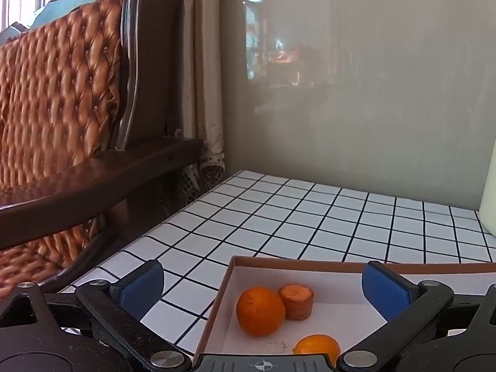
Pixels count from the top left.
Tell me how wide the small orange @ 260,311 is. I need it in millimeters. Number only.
38
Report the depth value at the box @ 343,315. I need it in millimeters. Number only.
273
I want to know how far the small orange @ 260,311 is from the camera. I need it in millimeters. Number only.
243
